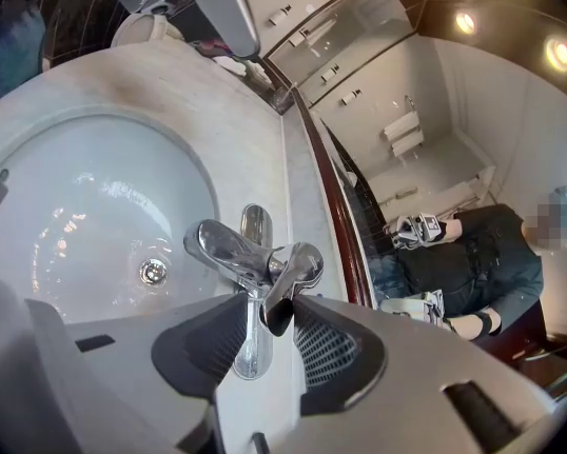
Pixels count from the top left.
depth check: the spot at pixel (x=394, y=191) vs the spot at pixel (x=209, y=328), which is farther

The spot at pixel (x=394, y=191).

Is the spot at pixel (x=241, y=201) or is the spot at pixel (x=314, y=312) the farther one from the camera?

The spot at pixel (x=241, y=201).

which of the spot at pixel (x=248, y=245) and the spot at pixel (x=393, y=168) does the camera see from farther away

The spot at pixel (x=393, y=168).

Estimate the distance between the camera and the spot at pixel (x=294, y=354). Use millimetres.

Approx. 227 mm.

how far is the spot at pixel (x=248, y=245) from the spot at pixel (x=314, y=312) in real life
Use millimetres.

Approx. 90 mm.

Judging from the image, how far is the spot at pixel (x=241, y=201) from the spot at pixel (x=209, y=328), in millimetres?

Approx. 241 mm.

